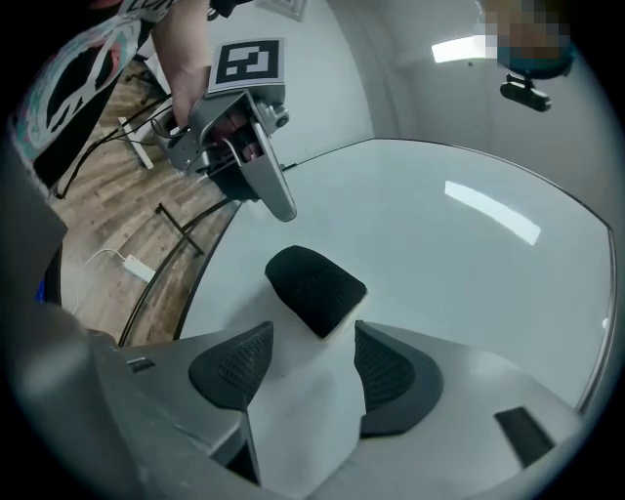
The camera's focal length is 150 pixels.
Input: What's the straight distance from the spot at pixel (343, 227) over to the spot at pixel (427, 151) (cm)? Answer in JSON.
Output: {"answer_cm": 46.7}
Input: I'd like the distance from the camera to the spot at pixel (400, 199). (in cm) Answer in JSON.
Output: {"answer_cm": 21.9}
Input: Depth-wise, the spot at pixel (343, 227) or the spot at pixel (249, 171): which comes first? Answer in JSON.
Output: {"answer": "spot at pixel (249, 171)"}
